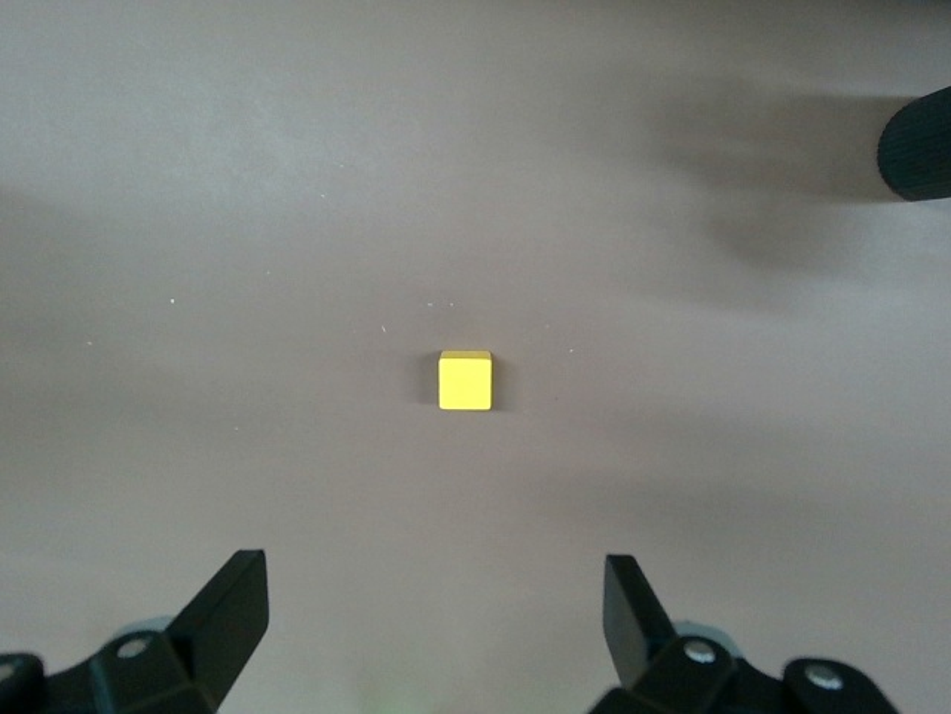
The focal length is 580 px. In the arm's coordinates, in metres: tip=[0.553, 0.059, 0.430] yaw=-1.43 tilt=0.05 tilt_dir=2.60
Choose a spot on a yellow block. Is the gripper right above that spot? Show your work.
Yellow block: at (464, 371)
Where the gripper would land: (476, 360)
Offset right in the picture: about -0.011 m
Offset up in the picture: about -0.009 m
Picture right, in the arm's axes = (cos(yaw), sin(yaw)) = (cos(-1.43), sin(-1.43)) = (0.140, -0.990)
Picture up, in the arm's axes = (-sin(yaw), cos(yaw)) = (0.990, 0.140)
Move = offset right * picture right + offset up * picture up = -0.011 * (0.140, -0.990) + (-0.009) * (0.990, 0.140) = (-0.010, 0.010) m
Target = tip + move = (0.553, 0.059) + (-0.010, 0.010) = (0.543, 0.069) m
Length of the move = sqrt((-0.010)^2 + 0.010^2) = 0.014 m
Lined up (within 0.02 m)? 0.014 < 0.02, so yes
